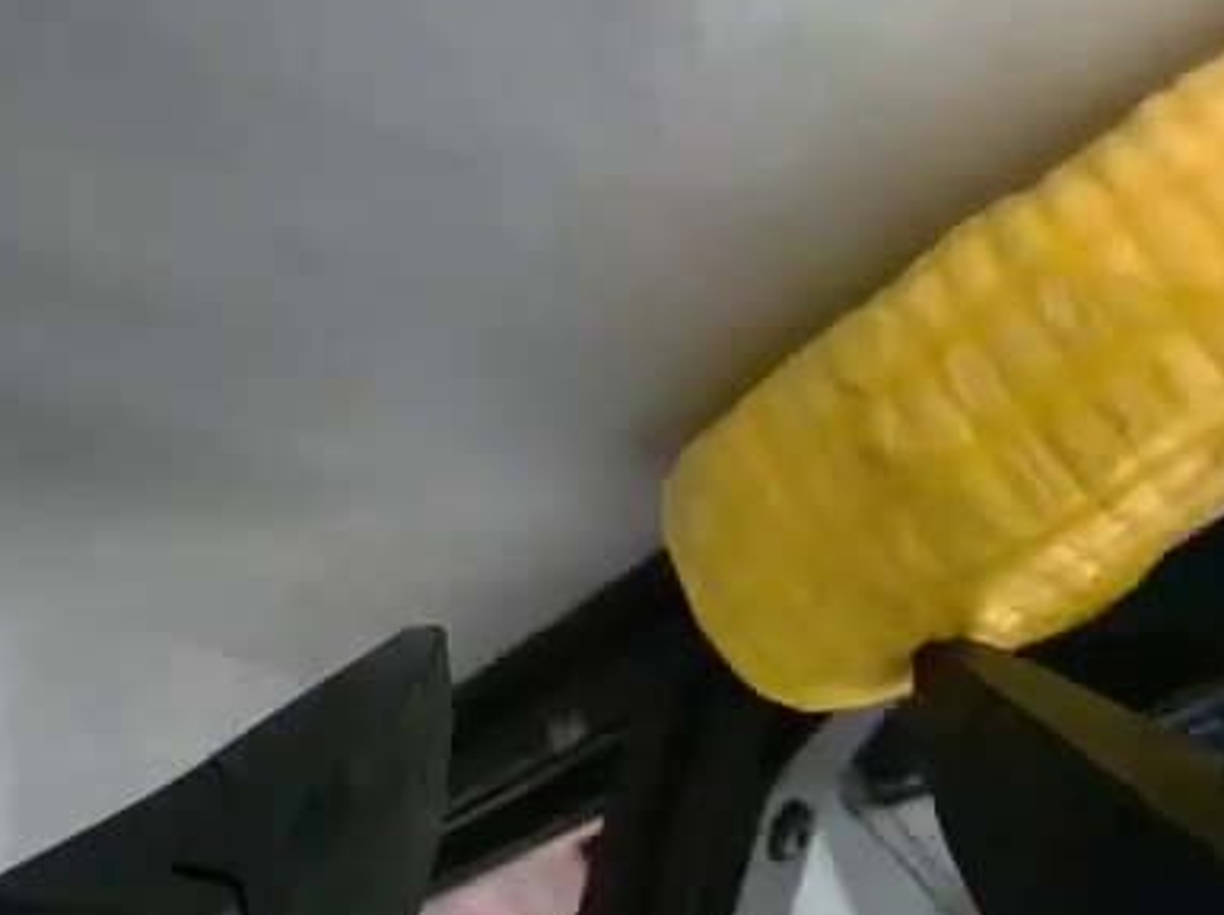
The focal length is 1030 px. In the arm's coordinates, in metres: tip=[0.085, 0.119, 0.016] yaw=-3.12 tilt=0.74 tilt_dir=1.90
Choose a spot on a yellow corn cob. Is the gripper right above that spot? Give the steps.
Yellow corn cob: at (1184, 306)
Going straight down, the gripper lands at: (603, 426)
Error right in the picture: about 0.055 m
Error up in the picture: about 0.025 m
Picture right, in the arm's axes = (cos(yaw), sin(yaw)) = (cos(-3.12), sin(-3.12)) = (-1.000, -0.022)
Picture up, in the arm's axes = (-sin(yaw), cos(yaw)) = (0.022, -1.000)
Move = error right * picture right + error up * picture up = 0.055 * (-1.000, -0.022) + 0.025 * (0.022, -1.000) = (-0.054, -0.026) m
Target = tip + move = (0.085, 0.119) + (-0.054, -0.026) = (0.031, 0.093) m
Distance to move = sqrt((-0.054)^2 + (-0.026)^2) = 0.060 m
Lined up (within 0.02 m)? 0.060 >= 0.02, so no
